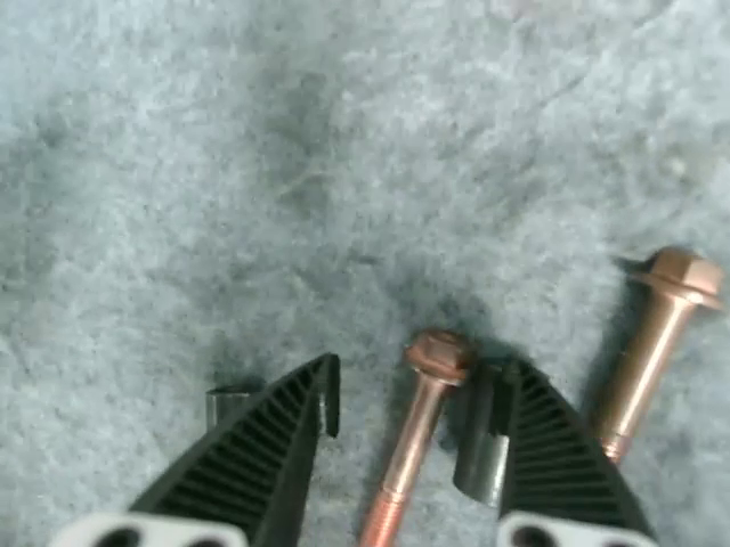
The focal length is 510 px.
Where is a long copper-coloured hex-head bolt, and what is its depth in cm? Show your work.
Location: (682, 279)
Endpoints: (594, 419), (699, 257)
Span in the image = sqrt((699 - 594)**2 + (419 - 257)**2) = 193 px
Actual span ~ 4.5 cm
Depth = focal length * actual span / span in the image = 510 * 4.5 / 193 = 11.9 cm
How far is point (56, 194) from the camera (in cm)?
19.0
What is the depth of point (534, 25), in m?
0.136
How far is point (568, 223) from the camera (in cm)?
13.2
